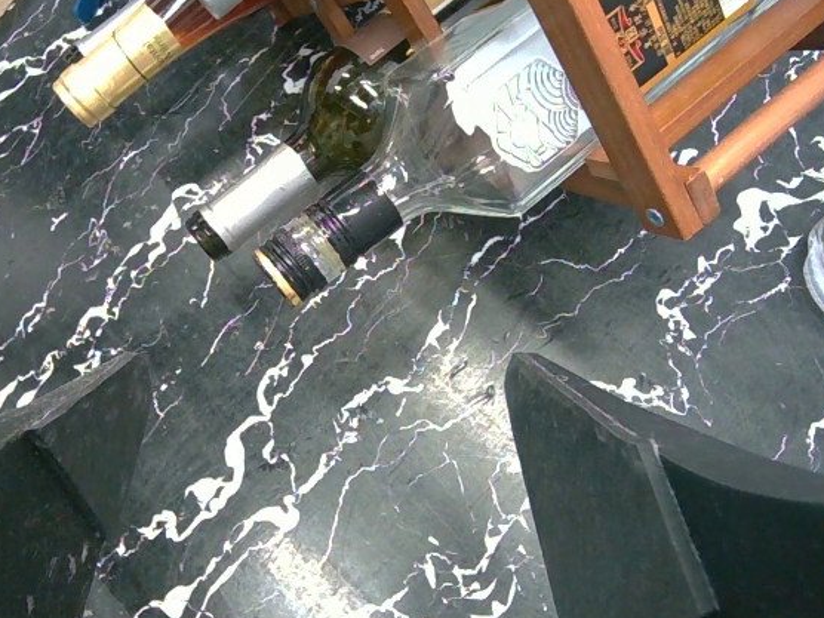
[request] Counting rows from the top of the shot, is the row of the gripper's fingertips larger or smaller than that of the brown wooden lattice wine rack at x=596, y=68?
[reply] Larger
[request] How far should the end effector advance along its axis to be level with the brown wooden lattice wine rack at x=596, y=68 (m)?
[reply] 0.094 metres
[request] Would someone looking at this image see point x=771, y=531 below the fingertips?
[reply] Yes
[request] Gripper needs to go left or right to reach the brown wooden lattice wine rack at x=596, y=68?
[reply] Right
